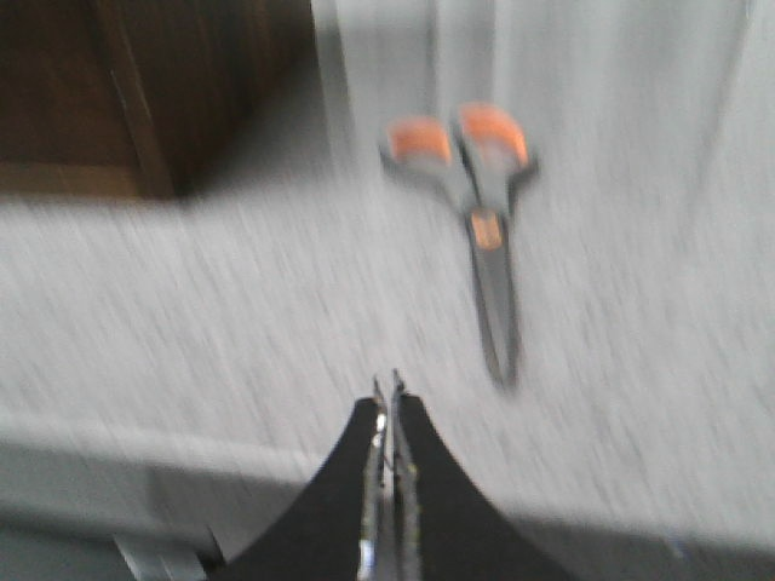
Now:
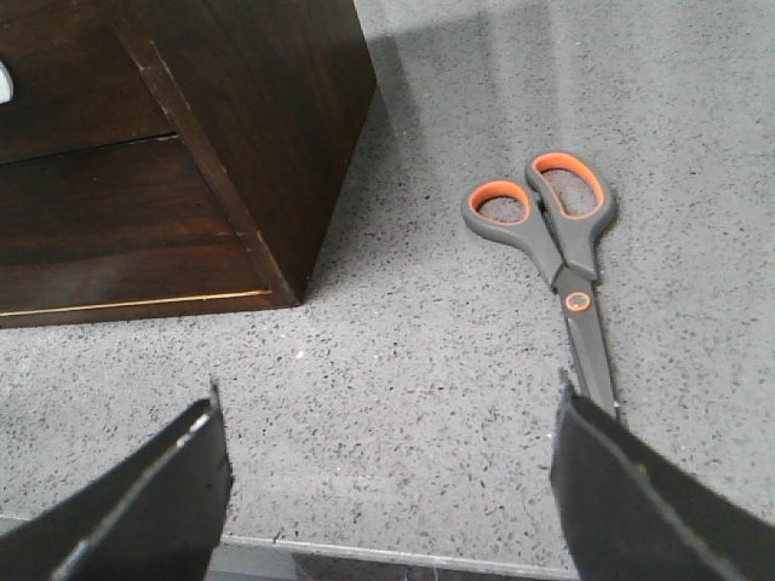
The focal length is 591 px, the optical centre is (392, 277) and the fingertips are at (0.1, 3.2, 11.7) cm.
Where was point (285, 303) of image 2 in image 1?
[157, 192]
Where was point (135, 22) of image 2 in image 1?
out of view
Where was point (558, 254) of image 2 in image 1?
[474, 196]
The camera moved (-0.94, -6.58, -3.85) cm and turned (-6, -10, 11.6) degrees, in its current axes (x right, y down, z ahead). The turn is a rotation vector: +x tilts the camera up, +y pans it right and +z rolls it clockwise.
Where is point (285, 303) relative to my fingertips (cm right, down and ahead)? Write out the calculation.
Match in image 1: (157, 192)
Lens distortion: small
With the camera's turn undone = (157, 192) rotated by (6, 10, -11.6) degrees = (249, 172)
Shift in y = 172 - 303 = -131 px
Pixels from centre = 172 - 277 = -105 px
Depth = (focal length · move down - pixels from centre · move ahead) / shift = (591 · (-6.58) - (-105) · (-3.85)) / (-131) = (-3888.78 - 404.25) / (-131) = -4293.03 / (-131) = 32.8 cm
Right of the camera = (x - centre x) · depth / focal length = (285 - 392) · 32.8 / 591 = -5.9 cm
Down from the camera = (y - centre y) · depth / focal length = (303 - 277) · 32.8 / 591 = 1.4 cm
From the fingertips = (right, down, depth) - fingertips = (-5.9, 1.4, 32.8) - (0.1, 3.2, 11.7) = (-6.0, -1.8, 21.1) cm
Is that point where the fingertips would close? no
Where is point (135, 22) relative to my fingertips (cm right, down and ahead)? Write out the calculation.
Match in image 1: out of view, so can't triangulate
Depth by eye ≈ 22.9 cm
Right of the camera ≈ -9.8 cm
Down from the camera ≈ -9.8 cm
From the fingertips = (right, down, depth) - fingertips = (-9.8, -9.8, 22.9) - (0.1, 3.2, 11.7) = (-9.9, -13.0, 11.2) cm
Is that point where the fingertips would close? no
